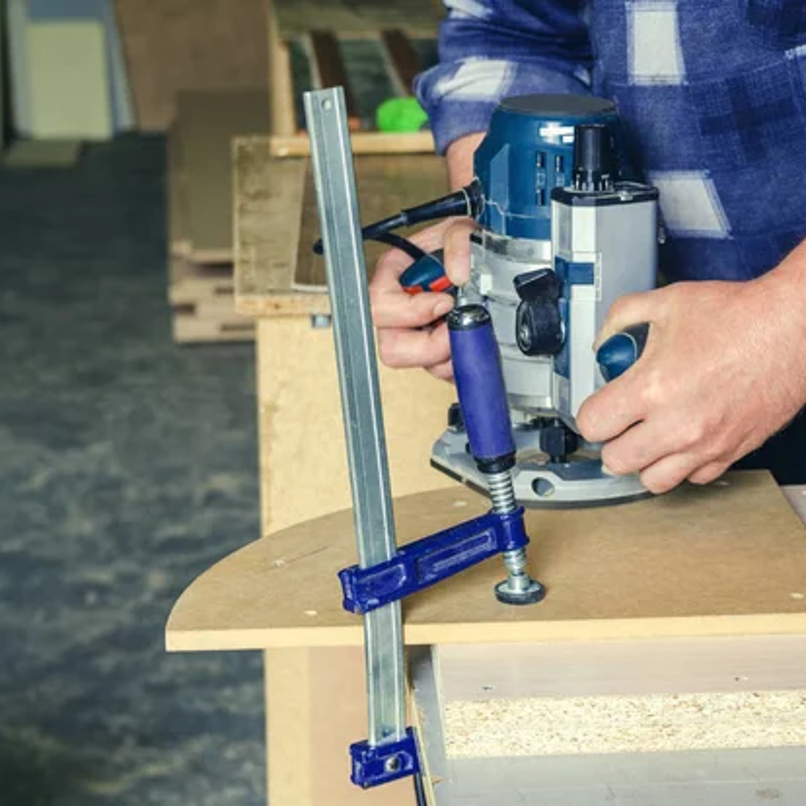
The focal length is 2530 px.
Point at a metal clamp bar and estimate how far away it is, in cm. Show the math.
Pixel: (357, 409)
Opposite edges: (328, 94), (392, 766)
Apparent size = sqrt((392 - 328)^2 + (766 - 94)^2) = 675 px
Physical size: about 40.2 cm
Depth = focal length * physical size / apparent size = 2530 * 40.2 / 675 = 150.7 cm
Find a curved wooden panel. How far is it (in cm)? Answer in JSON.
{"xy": [569, 555], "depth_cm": 169.9}
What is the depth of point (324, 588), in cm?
163.7
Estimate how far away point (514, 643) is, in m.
1.607
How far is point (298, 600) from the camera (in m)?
1.620
